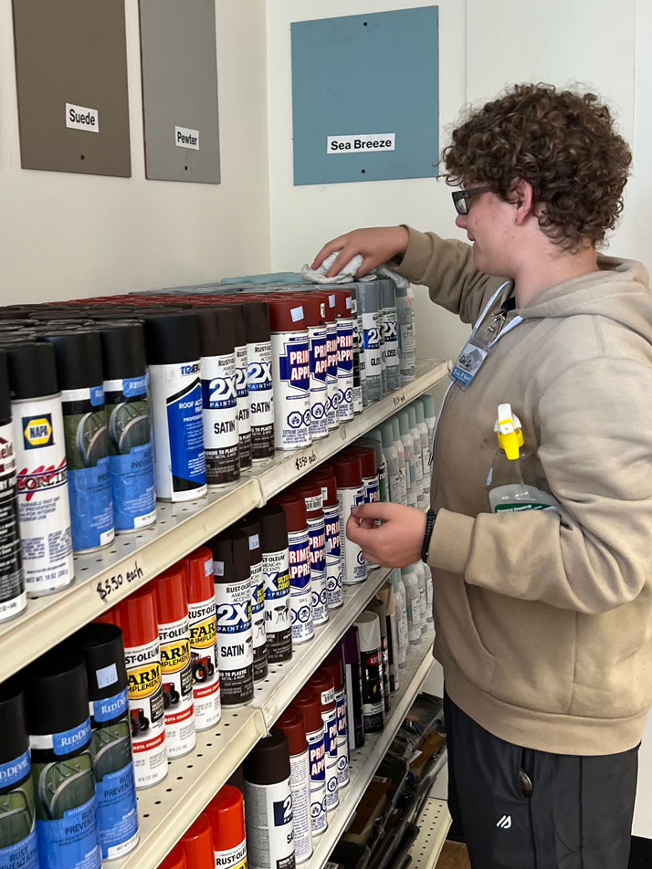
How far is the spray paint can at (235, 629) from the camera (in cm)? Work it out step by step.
Endpoints: (229, 531), (237, 704)
Real size ≈ 26.6 cm
Size in pixels = √((237 - 229)² + (704 - 531)²) = 173 px
Focal length ≈ 890 px
Depth = focal length × real size / size in pixels = 890 × 26.6 / 173 = 136.8 cm
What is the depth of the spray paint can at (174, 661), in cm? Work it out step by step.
Endpoints: (169, 569), (181, 755)
Real size ≈ 25.0 cm
Size in pixels = √((181 - 169)² + (755 - 569)²) = 186 px
Depth = focal length × real size / size in pixels = 890 × 25.0 / 186 = 119.6 cm
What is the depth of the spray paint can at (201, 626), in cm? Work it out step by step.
Endpoints: (198, 549), (208, 728)
Real size ≈ 25.5 cm
Size in pixels = √((208 - 198)² + (728 - 549)²) = 179 px
Depth = focal length × real size / size in pixels = 890 × 25.5 / 179 = 126.8 cm
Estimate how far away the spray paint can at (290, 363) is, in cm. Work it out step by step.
Endpoints: (288, 294), (295, 449)
Real size ≈ 24.8 cm
Size in pixels = √((295 - 288)² + (449 - 294)²) = 155 px
Depth = focal length × real size / size in pixels = 890 × 24.8 / 155 = 142.4 cm
